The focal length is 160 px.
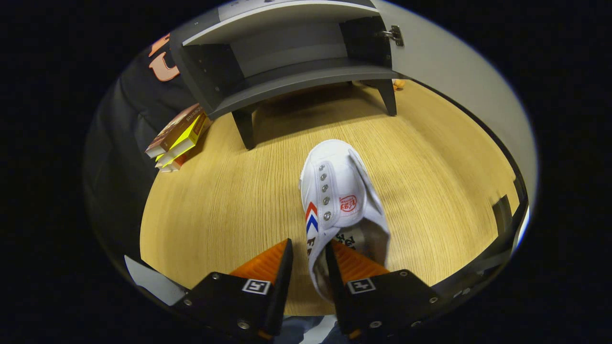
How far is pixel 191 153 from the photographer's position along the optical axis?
0.385m

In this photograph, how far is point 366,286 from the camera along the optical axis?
0.060 m

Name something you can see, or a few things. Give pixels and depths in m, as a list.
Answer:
- shoe cabinet [287, 62]: 0.348 m
- pale wood-grain floor [229, 200]: 0.241 m

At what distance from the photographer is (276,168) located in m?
0.262

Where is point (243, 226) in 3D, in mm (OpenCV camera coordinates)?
(-100, 82, 207)

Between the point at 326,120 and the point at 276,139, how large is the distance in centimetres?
11.9

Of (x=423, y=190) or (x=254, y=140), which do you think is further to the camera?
(x=254, y=140)

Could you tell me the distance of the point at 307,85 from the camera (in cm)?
20.4

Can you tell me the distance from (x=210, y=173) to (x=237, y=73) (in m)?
0.337

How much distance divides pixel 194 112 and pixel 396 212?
0.611 metres

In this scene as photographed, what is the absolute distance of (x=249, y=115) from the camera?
27.2 cm

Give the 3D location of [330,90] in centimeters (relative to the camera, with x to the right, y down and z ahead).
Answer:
(6.3, -32.6, 42.7)

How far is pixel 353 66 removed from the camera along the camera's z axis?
0.774 ft

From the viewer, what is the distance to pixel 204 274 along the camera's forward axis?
16.2cm

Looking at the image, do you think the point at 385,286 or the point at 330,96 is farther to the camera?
the point at 330,96

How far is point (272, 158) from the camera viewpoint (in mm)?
279

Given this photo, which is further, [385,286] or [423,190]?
[423,190]

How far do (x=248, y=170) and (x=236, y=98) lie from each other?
6.12 inches
